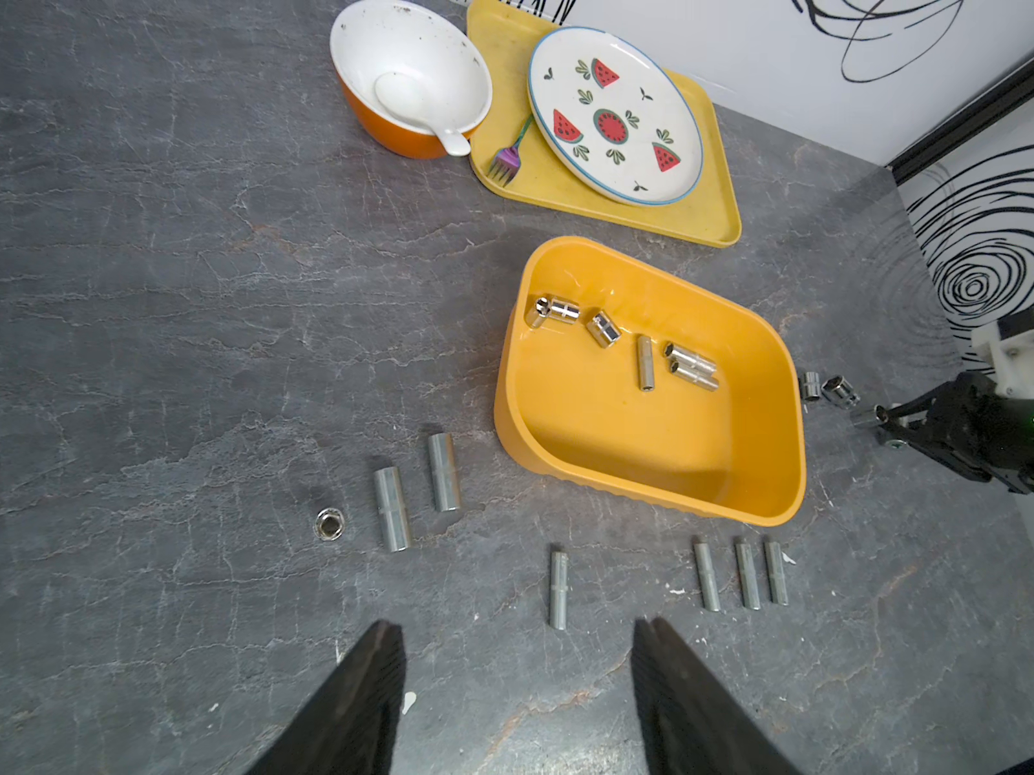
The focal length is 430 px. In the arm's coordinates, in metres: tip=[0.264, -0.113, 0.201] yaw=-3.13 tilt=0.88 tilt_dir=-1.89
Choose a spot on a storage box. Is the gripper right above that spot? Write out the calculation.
Storage box: at (638, 450)
Where the gripper would land: (399, 590)
Offset right in the image ≈ 0.182 m
Offset up in the image ≈ 0.095 m
Image right, in the arm's axes = (cos(yaw), sin(yaw)) = (cos(-3.13), sin(-3.13)) = (-1.000, -0.012)
Image up, in the arm's axes = (-sin(yaw), cos(yaw)) = (0.012, -1.000)
Move = offset right × image right + offset up × image up = 0.182 × (-1.000, -0.012) + 0.095 × (0.012, -1.000) = (-0.181, -0.097) m
New position = tip + move = (0.264, -0.113) + (-0.181, -0.097) = (0.083, -0.210) m
Length of the move = √((-0.181)² + (-0.097)²) = 0.205 m
Lined up (within 0.02 m)? 0.205 ≥ 0.02, so no
